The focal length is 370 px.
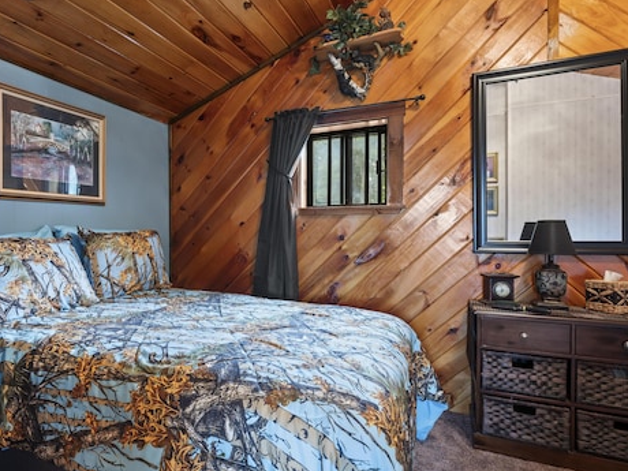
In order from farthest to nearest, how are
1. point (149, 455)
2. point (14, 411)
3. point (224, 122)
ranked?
1. point (224, 122)
2. point (14, 411)
3. point (149, 455)

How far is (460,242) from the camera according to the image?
258 centimetres

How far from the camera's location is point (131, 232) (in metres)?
2.57

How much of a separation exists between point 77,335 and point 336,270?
6.14 feet

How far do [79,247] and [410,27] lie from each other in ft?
8.87

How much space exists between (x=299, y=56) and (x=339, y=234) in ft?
4.79

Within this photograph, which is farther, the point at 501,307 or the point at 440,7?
the point at 440,7

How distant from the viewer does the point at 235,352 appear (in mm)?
1244

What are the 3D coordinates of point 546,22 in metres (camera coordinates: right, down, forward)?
(1.39, -1.29, 2.47)

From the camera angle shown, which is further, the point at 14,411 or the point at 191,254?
the point at 191,254

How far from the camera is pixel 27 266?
5.57 feet

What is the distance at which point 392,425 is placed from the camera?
1.03 meters

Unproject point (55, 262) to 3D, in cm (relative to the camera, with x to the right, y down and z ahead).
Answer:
(-140, 15, 185)

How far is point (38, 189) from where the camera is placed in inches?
90.7

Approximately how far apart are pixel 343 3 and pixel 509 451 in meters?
3.04

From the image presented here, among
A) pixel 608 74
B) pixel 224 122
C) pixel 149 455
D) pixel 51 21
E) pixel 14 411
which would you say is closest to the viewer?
pixel 149 455

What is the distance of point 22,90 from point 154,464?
2446 mm

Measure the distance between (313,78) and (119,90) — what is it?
5.01 ft

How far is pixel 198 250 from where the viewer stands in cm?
333

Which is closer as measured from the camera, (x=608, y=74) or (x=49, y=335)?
(x=49, y=335)

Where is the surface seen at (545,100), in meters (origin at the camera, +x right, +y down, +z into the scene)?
(1.38, -0.82, 2.46)

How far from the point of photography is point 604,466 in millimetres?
1947

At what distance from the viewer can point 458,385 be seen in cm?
256
